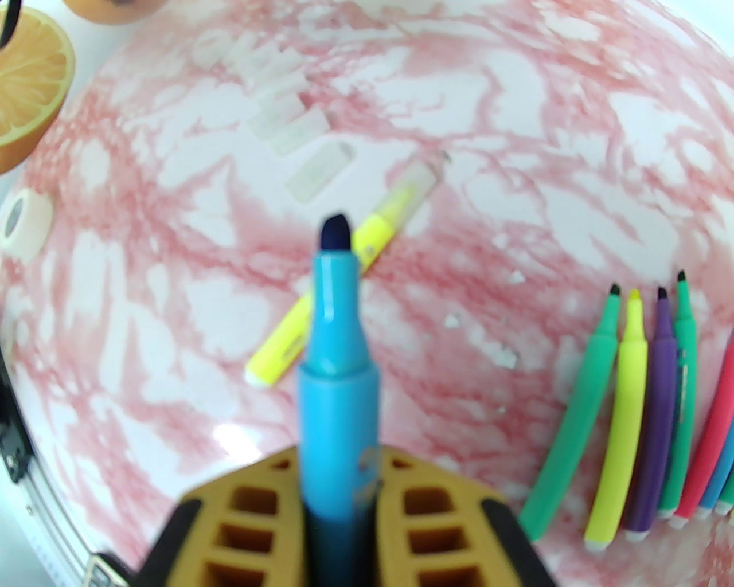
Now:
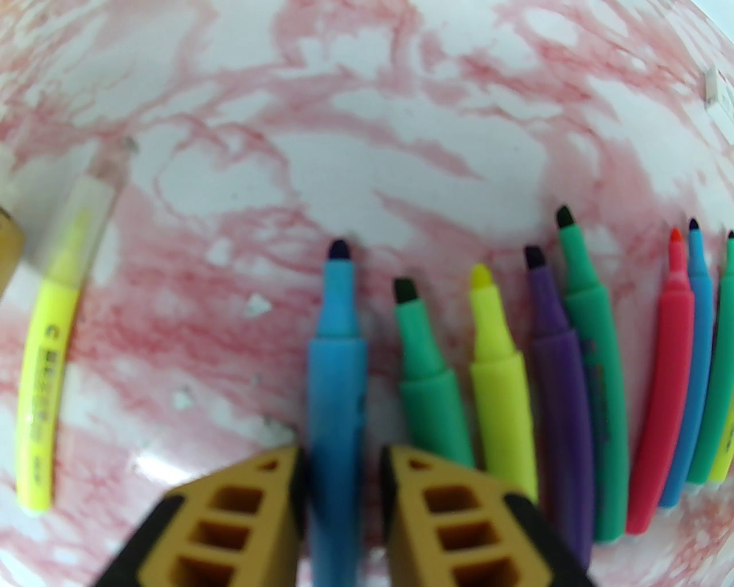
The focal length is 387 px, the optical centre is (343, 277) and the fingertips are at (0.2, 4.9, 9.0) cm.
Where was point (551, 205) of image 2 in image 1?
[675, 269]
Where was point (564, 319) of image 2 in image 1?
[671, 334]
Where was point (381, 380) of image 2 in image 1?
[571, 339]
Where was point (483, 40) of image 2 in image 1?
[656, 159]
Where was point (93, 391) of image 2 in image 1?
[378, 302]
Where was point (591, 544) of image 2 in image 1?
[655, 510]
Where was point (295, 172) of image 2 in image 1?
[549, 210]
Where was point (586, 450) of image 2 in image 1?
[669, 420]
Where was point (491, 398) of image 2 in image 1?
[628, 363]
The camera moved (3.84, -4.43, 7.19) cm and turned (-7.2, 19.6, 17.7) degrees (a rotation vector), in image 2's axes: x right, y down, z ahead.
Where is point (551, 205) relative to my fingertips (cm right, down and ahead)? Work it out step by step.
Match in image 1: (675, 269)
Lens distortion: too large to triangulate
Estimated depth: about 10.9 cm
Right of the camera: about 6.7 cm
Down from the camera: about -2.3 cm
From the fingertips = (right, down, depth) - fingertips = (6.7, -2.3, 10.9) - (0.2, 4.9, 9.0) = (6.5, -7.2, 1.9) cm
If I closed now, would that point be between the fingertips? no
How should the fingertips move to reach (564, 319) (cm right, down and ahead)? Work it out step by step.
Match in image 1: (671, 334)
Lens distortion: too large to triangulate
Estimated depth: about 9.2 cm
Right of the camera: about 6.1 cm
Down from the camera: about 1.2 cm
From the fingertips = (right, down, depth) - fingertips = (6.1, 1.2, 9.2) - (0.2, 4.9, 9.0) = (5.9, -3.7, 0.2) cm
If I closed now, would that point be between the fingertips? no
